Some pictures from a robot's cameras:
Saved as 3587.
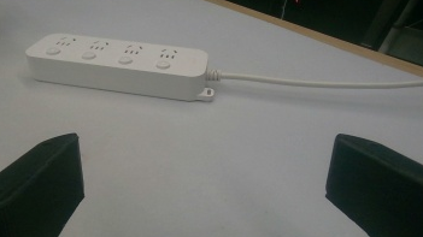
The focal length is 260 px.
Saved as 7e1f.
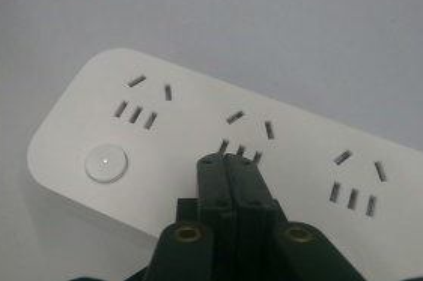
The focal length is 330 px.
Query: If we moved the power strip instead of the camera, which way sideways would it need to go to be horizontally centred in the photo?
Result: left
